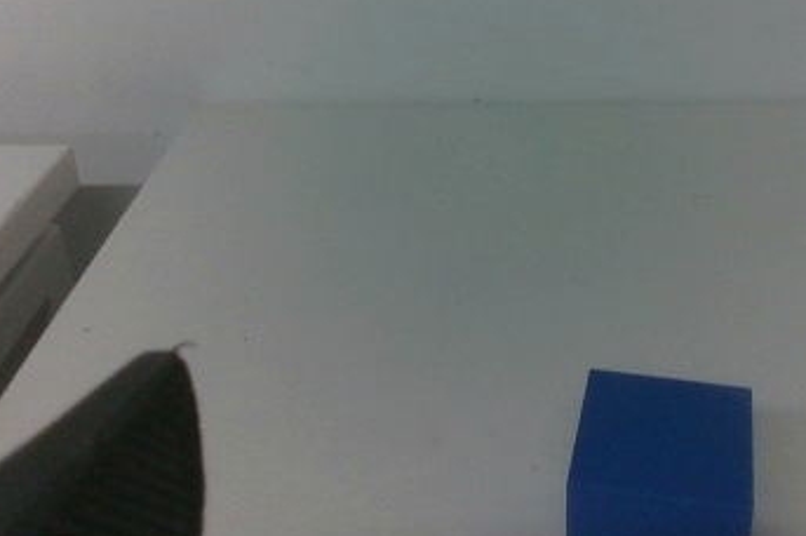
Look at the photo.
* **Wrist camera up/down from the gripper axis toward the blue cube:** Down.
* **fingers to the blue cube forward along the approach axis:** 14.4 cm.
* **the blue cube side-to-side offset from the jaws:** 4.5 cm right.
